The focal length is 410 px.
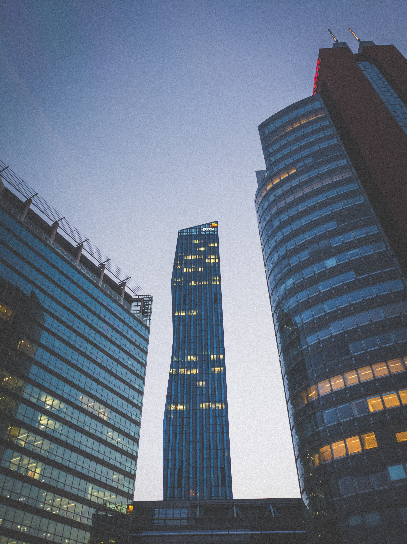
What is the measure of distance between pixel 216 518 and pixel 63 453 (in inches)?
1293

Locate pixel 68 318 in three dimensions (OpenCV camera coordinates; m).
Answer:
(-24.12, 8.18, 73.44)

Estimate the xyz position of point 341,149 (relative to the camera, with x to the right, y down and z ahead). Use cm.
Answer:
(2393, -2124, 7144)

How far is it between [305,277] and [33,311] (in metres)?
42.6

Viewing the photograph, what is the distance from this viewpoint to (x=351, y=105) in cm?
7450

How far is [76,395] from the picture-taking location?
223ft

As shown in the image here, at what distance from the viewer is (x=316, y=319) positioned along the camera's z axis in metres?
54.2

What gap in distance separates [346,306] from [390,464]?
62.1ft

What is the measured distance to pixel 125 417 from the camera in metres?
76.8

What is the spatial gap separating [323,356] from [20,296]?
45.7 metres

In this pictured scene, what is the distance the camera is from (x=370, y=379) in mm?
46031

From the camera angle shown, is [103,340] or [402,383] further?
[103,340]

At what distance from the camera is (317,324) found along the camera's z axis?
53.6m

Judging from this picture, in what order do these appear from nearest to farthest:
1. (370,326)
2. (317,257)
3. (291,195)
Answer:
(370,326) < (317,257) < (291,195)

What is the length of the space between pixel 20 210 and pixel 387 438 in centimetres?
6640

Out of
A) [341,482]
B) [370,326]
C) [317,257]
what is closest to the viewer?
[341,482]

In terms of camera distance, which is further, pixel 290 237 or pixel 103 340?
pixel 103 340

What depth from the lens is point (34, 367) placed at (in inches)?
2441

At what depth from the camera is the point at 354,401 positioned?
45.7m

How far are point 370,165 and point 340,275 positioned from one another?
20450mm

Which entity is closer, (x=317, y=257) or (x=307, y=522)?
(x=307, y=522)

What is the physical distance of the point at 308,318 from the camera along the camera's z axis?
55281mm

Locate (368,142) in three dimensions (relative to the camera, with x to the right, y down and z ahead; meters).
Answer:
(26.77, -21.05, 66.88)
